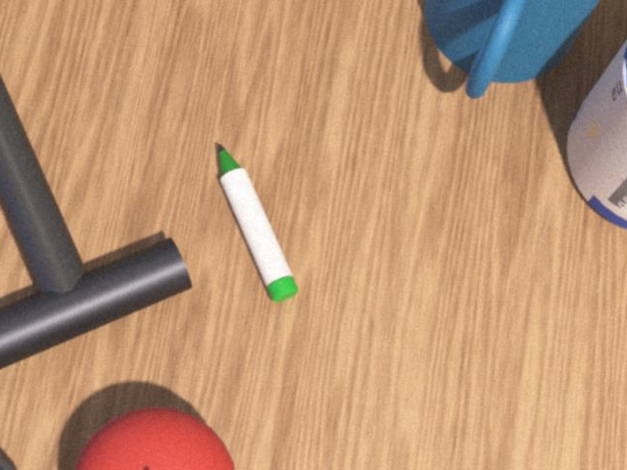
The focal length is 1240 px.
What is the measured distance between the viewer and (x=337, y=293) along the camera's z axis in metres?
0.613

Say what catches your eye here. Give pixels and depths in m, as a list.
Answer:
- hammer (33, 219): 0.584 m
- mug (526, 48): 0.620 m
- marker (256, 229): 0.605 m

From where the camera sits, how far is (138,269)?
0.580 meters

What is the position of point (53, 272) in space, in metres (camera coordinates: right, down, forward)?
(-0.121, 0.018, 0.577)

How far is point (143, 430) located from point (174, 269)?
90 millimetres

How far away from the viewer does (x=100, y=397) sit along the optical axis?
58.6cm

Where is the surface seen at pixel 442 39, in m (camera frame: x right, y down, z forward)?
(0.067, -0.102, 0.651)

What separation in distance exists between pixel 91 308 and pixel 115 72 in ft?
0.442

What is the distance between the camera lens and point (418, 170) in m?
0.637

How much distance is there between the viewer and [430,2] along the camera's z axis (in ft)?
2.136

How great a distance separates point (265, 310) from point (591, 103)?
0.189 meters

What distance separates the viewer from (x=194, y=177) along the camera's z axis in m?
0.625

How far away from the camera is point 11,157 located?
1.945 feet

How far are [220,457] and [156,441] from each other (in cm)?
3.0

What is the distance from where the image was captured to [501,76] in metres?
0.651
